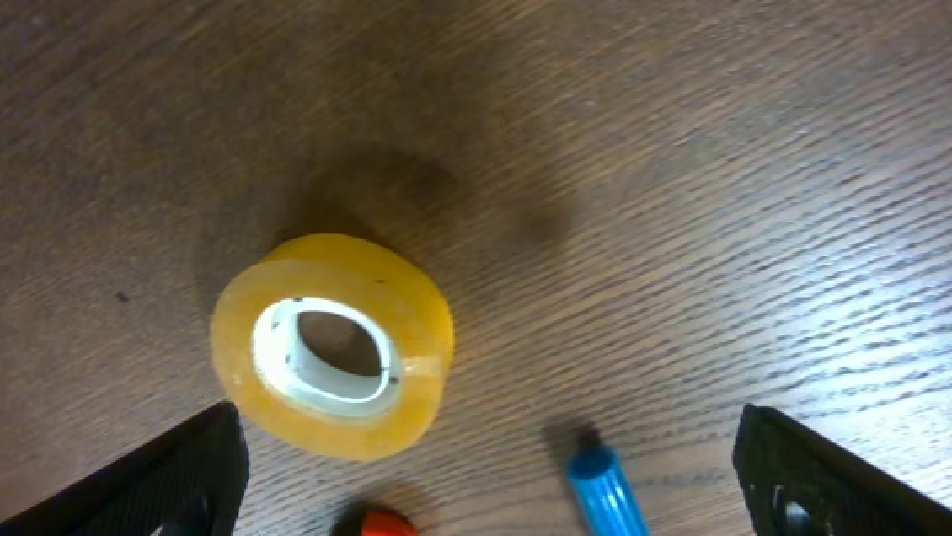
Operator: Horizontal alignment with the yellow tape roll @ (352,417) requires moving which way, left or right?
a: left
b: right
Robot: a
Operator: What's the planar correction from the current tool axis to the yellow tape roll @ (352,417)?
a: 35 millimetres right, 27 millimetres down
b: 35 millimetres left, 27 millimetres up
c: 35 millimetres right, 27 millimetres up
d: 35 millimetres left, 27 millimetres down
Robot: d
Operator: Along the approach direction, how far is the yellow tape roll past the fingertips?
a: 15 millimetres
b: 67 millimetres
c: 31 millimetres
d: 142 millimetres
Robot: c
